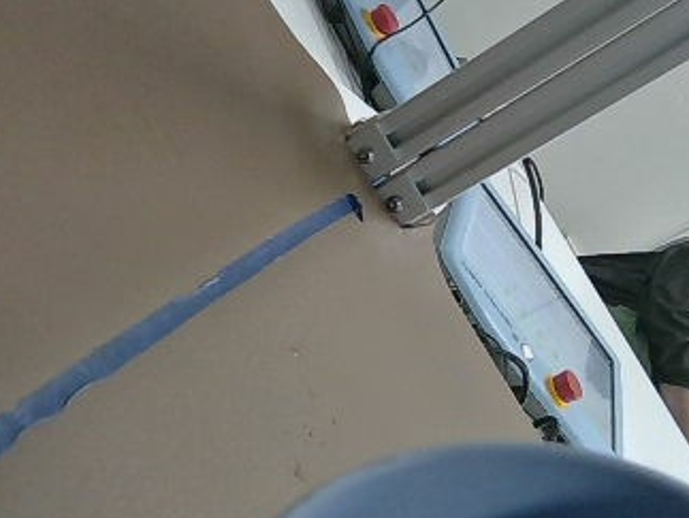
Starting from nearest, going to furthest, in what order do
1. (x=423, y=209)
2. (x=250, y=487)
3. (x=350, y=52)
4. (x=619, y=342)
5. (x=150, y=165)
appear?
(x=250, y=487)
(x=150, y=165)
(x=423, y=209)
(x=350, y=52)
(x=619, y=342)

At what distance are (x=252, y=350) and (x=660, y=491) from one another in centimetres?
27.1

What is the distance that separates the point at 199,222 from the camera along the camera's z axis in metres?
0.43

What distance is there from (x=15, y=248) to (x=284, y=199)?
18.2cm

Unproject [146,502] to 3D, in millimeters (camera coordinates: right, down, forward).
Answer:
(-64, 79, 324)

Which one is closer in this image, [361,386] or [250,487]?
[250,487]

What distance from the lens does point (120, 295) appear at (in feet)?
1.19

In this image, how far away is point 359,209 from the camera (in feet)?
1.81

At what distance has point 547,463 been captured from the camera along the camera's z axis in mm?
160

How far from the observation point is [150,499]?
0.33m

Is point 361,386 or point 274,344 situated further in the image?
point 361,386

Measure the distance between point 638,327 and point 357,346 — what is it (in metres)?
1.09

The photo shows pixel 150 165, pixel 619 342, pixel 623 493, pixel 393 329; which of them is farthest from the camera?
pixel 619 342

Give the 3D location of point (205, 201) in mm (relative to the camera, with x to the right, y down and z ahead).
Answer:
(-60, -25, 437)

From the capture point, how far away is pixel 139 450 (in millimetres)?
333

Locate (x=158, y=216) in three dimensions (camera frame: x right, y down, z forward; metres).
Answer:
(-0.074, -0.017, 0.404)

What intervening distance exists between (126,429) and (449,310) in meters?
0.30

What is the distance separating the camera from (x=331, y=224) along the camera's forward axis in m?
0.52

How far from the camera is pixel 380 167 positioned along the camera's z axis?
22.29 inches

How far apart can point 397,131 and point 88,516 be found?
31.6 cm

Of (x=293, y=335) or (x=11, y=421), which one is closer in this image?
(x=11, y=421)

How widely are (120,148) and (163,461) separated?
0.14m

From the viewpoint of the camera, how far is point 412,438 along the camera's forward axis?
486 millimetres
